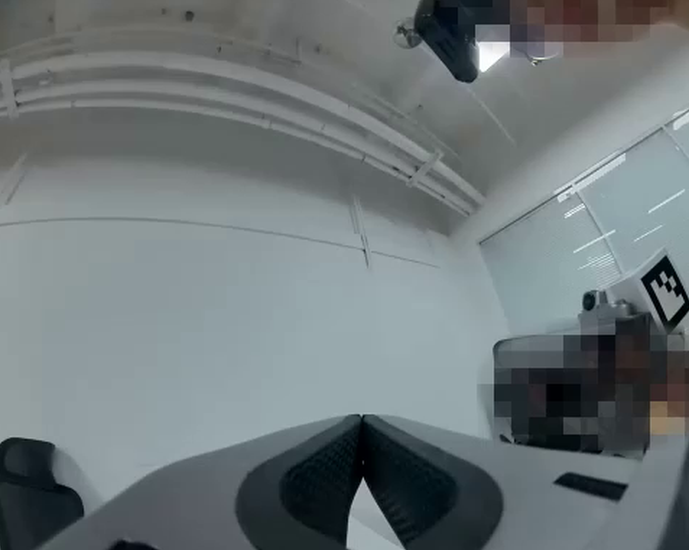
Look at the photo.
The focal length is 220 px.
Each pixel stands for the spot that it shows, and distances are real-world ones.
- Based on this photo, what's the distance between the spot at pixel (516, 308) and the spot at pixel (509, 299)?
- 10.2 centimetres
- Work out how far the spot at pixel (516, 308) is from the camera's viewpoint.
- 152.5 centimetres
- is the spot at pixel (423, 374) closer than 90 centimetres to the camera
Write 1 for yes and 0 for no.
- 0
